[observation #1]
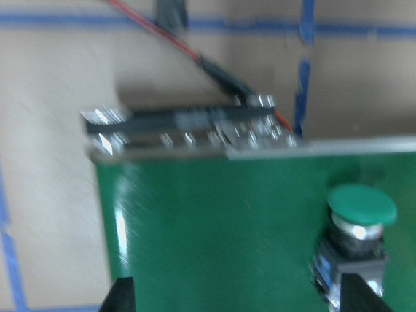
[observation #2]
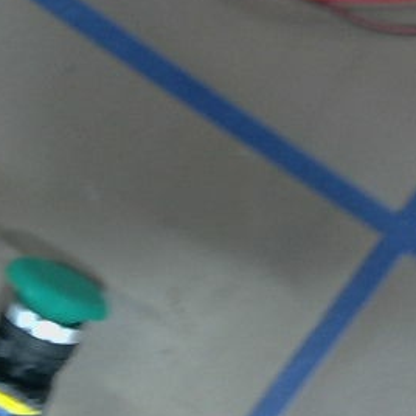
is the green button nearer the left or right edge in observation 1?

right

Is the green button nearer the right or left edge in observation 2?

left

